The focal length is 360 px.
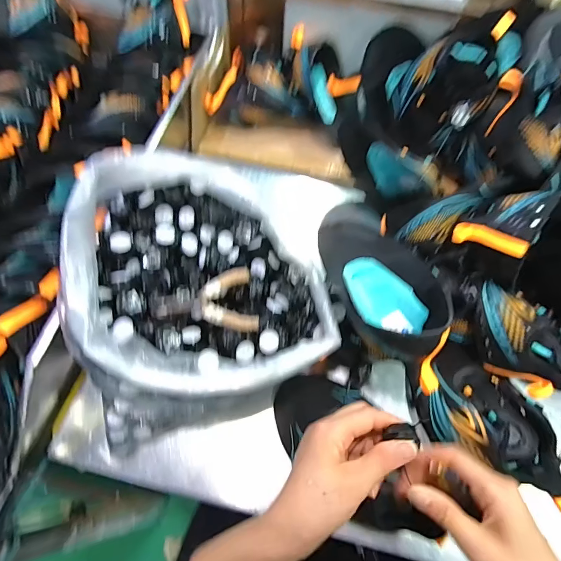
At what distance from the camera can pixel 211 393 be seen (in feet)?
1.057

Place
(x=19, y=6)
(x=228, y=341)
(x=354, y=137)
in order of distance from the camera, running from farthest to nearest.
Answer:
(x=19, y=6), (x=354, y=137), (x=228, y=341)

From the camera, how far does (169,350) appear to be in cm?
34.3

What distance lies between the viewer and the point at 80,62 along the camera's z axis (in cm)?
63.0

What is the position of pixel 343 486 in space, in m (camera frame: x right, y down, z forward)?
(0.045, 0.149, 0.260)

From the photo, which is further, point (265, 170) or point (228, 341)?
point (265, 170)

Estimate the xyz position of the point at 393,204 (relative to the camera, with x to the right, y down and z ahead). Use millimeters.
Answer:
(187, -126, 597)

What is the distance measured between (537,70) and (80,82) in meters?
0.725

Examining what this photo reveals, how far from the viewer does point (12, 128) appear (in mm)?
516

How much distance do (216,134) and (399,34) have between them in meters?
0.333

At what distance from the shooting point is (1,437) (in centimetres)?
34.5

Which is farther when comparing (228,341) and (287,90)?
(287,90)

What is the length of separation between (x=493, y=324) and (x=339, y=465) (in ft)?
0.842

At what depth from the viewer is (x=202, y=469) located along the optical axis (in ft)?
1.348

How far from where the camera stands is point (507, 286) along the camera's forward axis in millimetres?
438

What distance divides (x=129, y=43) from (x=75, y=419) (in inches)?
22.06

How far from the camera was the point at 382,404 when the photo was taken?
17.44 inches

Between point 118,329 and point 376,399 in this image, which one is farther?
point 376,399

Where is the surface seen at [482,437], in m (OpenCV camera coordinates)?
(0.209, 0.163, 0.373)

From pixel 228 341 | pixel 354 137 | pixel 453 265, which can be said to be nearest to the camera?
pixel 228 341

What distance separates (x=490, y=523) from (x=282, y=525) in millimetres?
149

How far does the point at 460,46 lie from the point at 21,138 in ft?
2.049

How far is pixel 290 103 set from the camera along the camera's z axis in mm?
648
